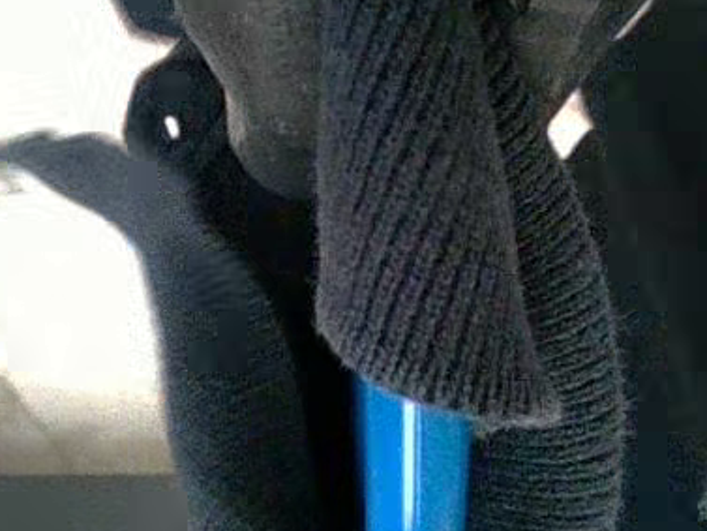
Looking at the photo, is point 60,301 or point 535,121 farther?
point 60,301

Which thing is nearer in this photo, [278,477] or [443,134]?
[443,134]

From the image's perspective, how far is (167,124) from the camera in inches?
4.78

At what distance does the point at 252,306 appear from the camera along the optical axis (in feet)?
0.309

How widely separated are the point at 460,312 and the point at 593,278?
0.023 metres

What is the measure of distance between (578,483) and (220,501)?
0.137ft

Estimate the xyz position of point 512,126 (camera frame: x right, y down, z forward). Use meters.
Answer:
(0.014, -0.012, 0.064)

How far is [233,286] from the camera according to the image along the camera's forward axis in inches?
3.73

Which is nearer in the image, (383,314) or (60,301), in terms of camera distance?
(383,314)

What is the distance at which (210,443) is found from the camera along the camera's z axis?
9.2 centimetres

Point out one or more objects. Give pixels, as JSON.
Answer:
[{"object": "blue plastic hanger", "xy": [406, 524]}]

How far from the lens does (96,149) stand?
12.9 centimetres

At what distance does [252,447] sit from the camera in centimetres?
9.2

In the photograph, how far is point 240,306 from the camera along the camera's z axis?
0.094 metres

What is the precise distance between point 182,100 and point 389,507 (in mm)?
73

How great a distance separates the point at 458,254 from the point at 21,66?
89.8 cm

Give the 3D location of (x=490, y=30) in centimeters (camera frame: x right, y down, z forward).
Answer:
(1.2, -2.1, 6.4)

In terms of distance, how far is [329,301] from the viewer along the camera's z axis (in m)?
0.060
